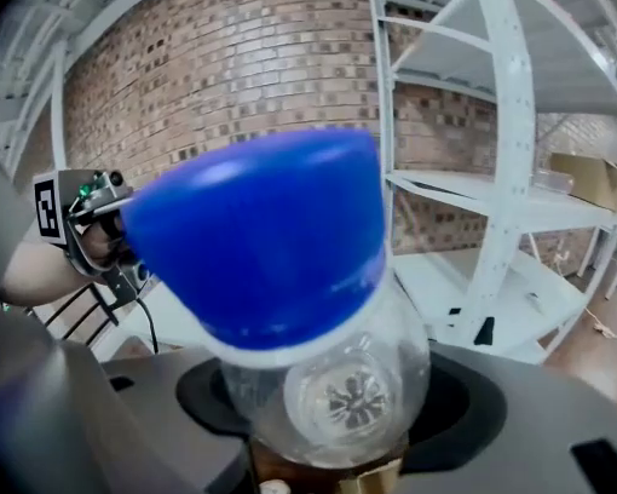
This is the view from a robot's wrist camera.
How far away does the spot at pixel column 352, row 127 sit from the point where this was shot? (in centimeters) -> ~65.0 cm
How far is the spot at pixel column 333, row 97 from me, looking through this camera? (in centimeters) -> ~60.4 cm
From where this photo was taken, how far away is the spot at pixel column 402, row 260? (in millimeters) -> ~818 mm
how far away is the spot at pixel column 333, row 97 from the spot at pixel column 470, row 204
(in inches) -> ~26.6 in
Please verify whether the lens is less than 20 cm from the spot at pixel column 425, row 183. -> nope
